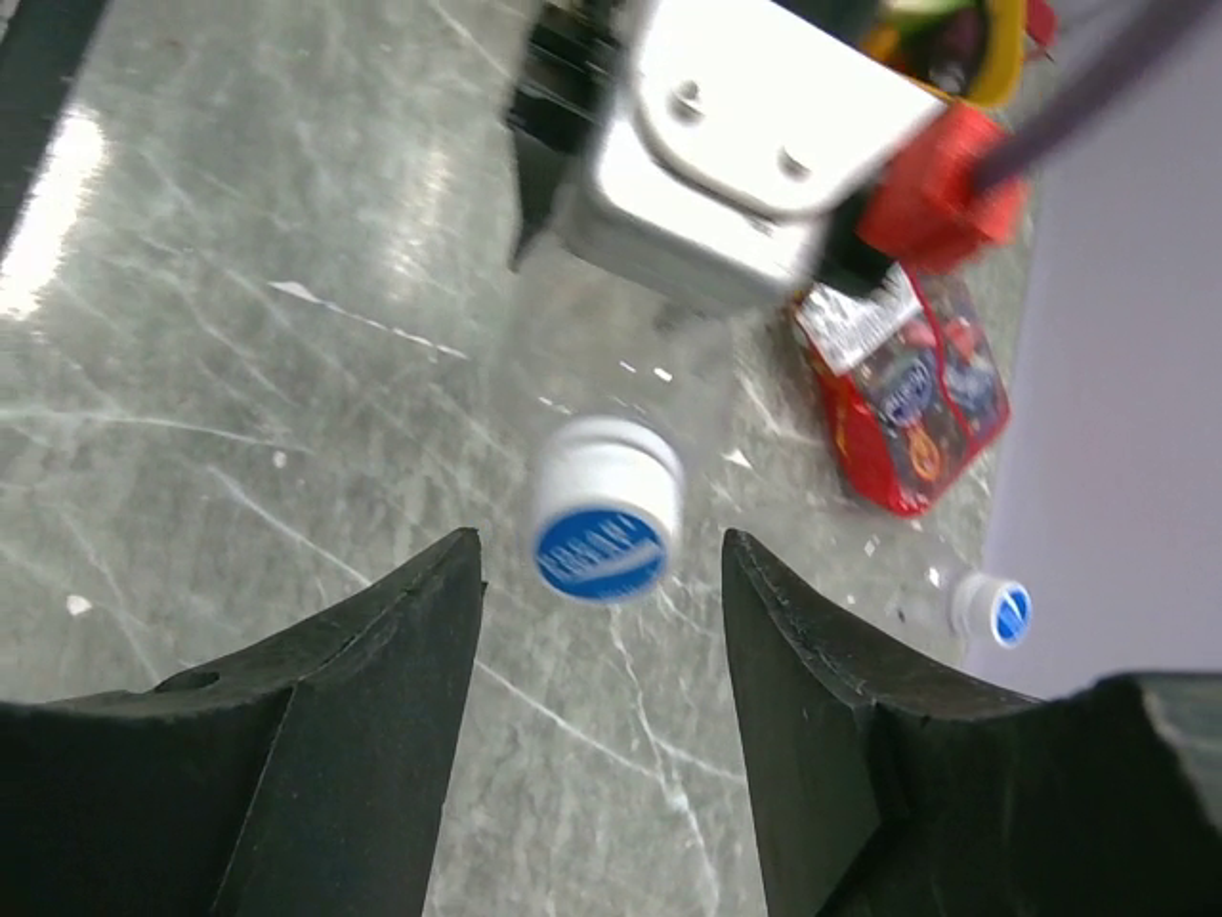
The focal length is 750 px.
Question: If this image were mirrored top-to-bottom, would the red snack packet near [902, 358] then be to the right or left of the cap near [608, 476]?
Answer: right

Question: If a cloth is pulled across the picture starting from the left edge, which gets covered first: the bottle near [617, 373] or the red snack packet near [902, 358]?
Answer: the bottle

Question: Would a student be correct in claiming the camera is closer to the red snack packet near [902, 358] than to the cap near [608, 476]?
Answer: no

